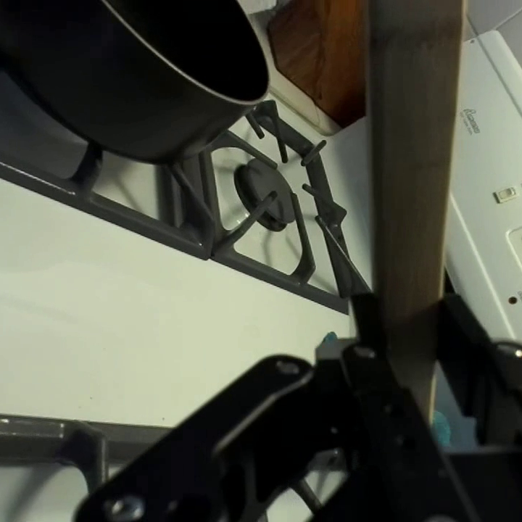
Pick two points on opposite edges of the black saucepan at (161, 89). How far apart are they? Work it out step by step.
Actual span ≈ 15.6 cm
Endpoints: (25, 89), (267, 89)
Span in the image = 267 − 25 = 242 px
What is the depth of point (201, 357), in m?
0.371
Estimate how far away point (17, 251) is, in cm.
29.8
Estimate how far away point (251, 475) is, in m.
0.103
